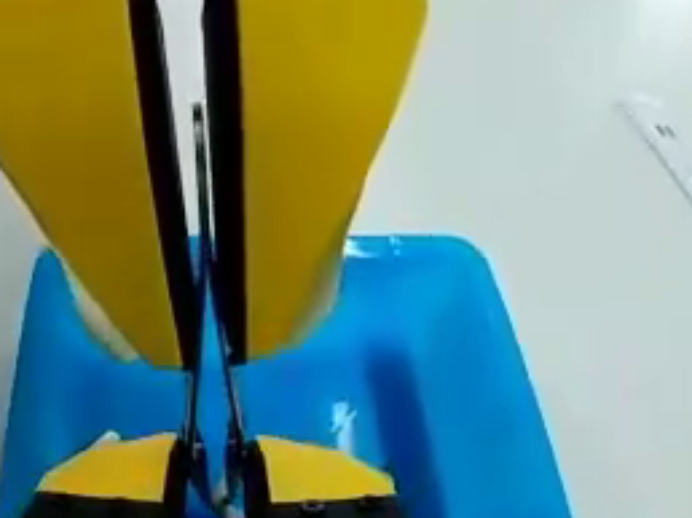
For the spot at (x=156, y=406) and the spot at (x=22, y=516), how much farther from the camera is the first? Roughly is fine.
Close to 92 mm.
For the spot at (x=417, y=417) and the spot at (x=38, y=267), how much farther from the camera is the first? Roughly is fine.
Close to 49 mm.
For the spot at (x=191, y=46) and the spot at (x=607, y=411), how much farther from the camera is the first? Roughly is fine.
Close to 100 mm.
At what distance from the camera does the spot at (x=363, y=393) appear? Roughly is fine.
Close to 181 mm.
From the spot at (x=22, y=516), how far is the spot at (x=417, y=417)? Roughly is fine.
Close to 127 mm.
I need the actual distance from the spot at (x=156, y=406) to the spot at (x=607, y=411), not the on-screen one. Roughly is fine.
Around 163 mm, point to point.
